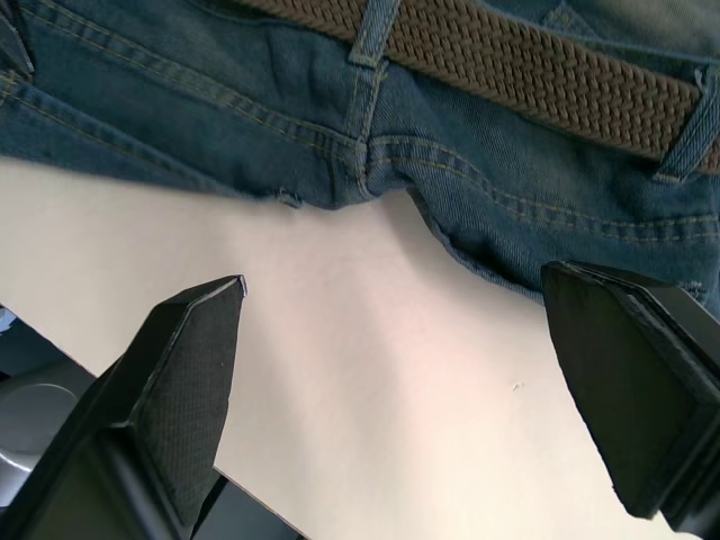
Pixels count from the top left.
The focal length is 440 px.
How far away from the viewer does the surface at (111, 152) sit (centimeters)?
around 19.2cm
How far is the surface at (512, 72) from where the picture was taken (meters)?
around 0.165m
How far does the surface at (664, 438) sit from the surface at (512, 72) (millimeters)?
around 143mm
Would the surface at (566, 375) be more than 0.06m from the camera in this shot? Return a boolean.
true
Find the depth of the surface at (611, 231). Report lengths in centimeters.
around 17.3cm
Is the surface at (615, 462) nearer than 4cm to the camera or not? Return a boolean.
false
